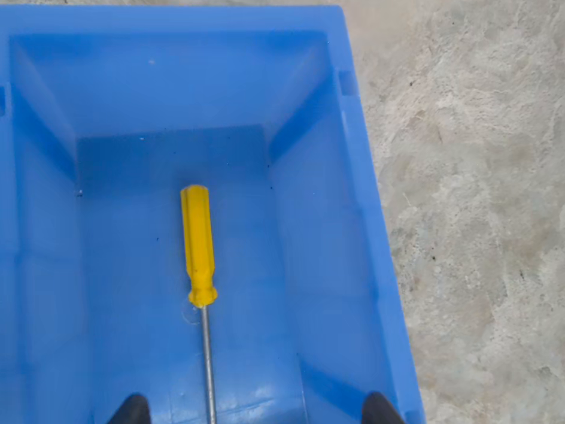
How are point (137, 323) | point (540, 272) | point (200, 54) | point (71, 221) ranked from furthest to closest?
point (540, 272)
point (137, 323)
point (71, 221)
point (200, 54)

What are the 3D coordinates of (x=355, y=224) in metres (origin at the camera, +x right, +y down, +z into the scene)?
(0.031, 0.005, 0.180)

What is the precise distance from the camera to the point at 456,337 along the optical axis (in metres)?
0.310

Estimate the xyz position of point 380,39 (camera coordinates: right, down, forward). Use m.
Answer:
(0.079, -0.132, 0.326)

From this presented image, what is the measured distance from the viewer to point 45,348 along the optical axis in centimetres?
15.8

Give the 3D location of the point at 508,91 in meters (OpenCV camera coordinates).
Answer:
(0.196, -0.099, 0.357)

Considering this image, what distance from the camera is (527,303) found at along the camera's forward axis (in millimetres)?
332

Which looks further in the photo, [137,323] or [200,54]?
[137,323]

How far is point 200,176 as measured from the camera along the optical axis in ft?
0.876

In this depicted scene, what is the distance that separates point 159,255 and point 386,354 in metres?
0.149

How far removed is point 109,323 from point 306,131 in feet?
0.516

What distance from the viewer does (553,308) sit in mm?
338

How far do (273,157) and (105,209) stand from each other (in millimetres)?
114

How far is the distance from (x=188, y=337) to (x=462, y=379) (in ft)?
0.652

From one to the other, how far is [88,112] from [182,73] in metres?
0.064

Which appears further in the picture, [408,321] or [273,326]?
[408,321]

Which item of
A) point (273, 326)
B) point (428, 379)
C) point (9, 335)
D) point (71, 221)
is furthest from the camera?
point (428, 379)

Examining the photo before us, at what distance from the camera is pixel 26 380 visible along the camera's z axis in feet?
0.445

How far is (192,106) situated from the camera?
23.5cm

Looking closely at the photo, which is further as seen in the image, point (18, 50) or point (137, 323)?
point (137, 323)

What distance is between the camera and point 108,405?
23.5cm

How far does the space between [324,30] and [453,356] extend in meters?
0.238

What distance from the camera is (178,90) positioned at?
21.1cm
